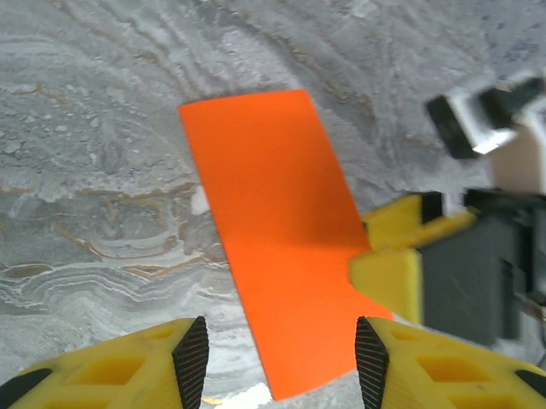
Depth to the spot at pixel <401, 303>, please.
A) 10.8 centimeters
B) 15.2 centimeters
B
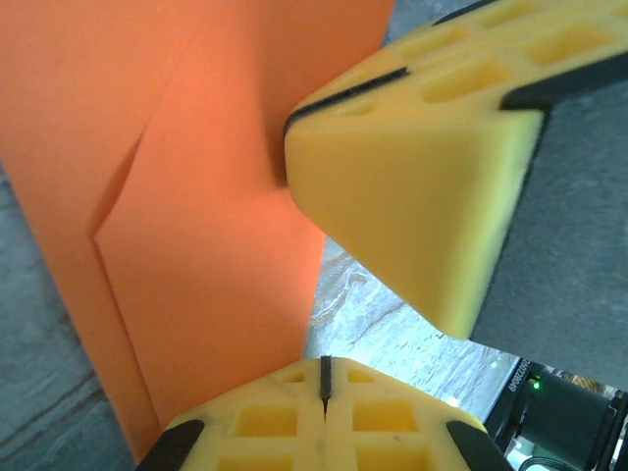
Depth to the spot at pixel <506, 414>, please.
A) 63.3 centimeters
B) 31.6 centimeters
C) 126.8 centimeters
B
